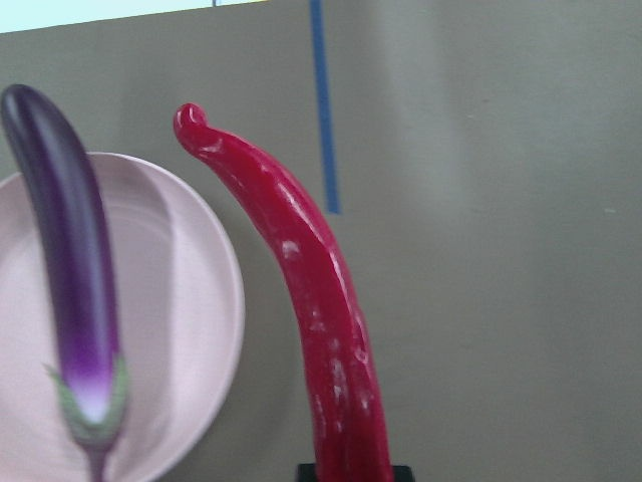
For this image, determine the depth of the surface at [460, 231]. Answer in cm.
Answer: It's roughly 25.3 centimeters from the lens.
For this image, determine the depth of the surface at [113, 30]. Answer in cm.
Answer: It's roughly 30.4 centimeters from the lens.
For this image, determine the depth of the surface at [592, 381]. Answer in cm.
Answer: It's roughly 23.1 centimeters from the lens.
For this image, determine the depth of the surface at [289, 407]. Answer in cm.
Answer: It's roughly 25.0 centimeters from the lens.
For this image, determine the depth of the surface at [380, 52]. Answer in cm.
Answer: It's roughly 27.2 centimeters from the lens.
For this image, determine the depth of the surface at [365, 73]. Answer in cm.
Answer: It's roughly 27.3 centimeters from the lens.
